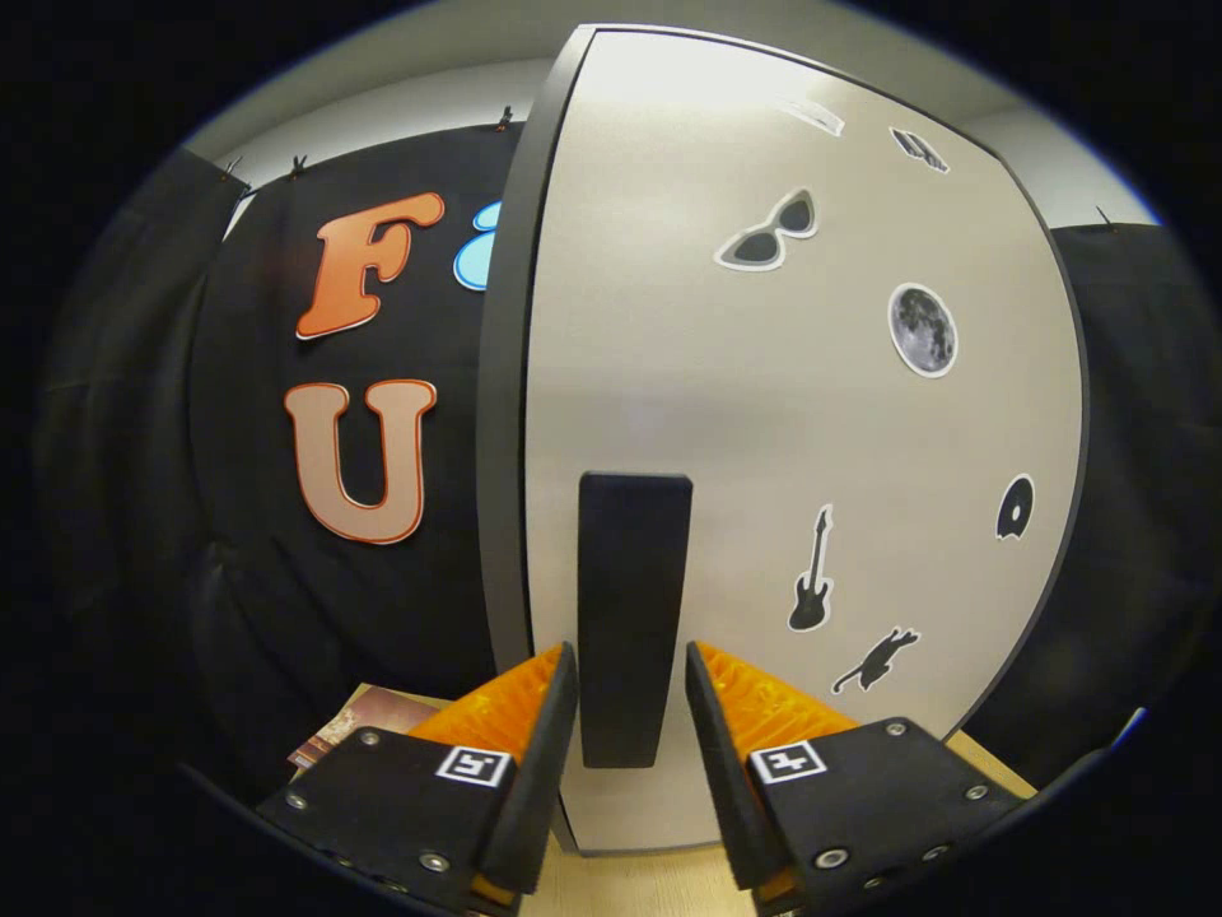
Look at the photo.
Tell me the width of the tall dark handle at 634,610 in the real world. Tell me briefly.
About 29mm across.
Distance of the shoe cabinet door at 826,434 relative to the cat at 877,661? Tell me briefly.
135mm
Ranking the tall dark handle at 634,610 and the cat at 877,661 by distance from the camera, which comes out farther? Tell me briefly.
Farther: the cat
